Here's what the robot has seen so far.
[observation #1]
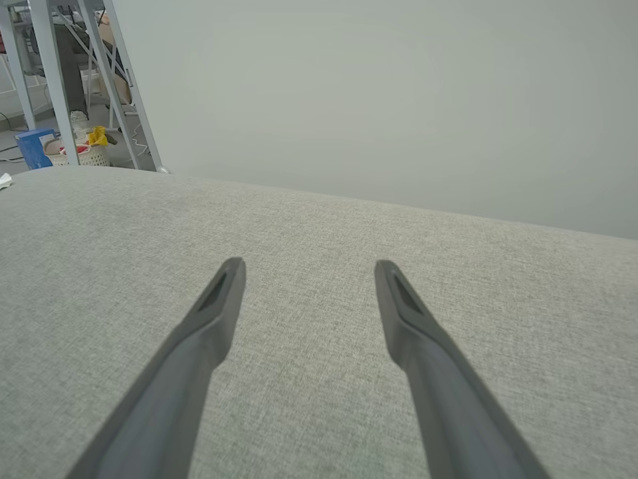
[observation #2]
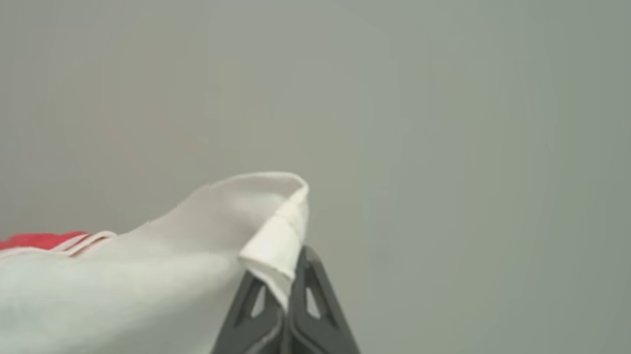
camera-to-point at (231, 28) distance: 263mm
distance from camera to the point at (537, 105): 285mm
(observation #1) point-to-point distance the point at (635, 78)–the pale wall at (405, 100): 244mm
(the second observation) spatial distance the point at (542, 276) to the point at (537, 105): 110mm
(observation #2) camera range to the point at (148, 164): 277mm
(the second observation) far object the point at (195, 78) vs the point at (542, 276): the point at (542, 276)
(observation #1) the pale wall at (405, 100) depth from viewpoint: 457mm
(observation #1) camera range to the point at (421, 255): 234mm
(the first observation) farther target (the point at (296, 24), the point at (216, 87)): the point at (216, 87)
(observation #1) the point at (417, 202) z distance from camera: 526mm
